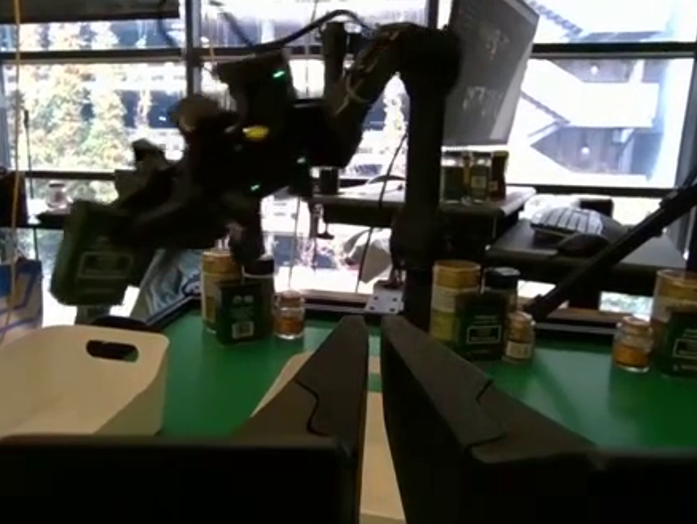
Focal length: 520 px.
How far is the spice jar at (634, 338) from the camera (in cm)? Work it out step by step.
Real size ≈ 6.3 cm
Opposite edges: (628, 369), (638, 319)
Apparent size = √((638 - 628)² + (369 - 319)²) = 51 px
Depth = focal length · real size / apparent size = 520 · 6.3 / 51 = 64.2 cm
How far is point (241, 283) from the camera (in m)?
0.705
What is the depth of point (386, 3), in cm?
282.5
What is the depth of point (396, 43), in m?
0.620
